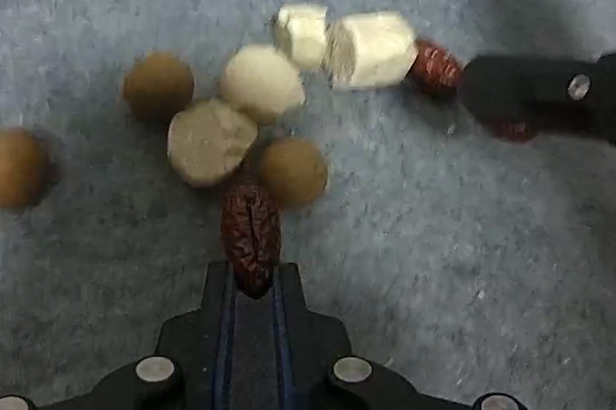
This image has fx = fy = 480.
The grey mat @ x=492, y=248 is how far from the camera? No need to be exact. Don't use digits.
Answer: fifteen centimetres
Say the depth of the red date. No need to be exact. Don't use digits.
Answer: twelve centimetres
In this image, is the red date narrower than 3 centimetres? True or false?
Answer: true
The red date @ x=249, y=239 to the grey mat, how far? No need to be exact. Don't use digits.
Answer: nine centimetres
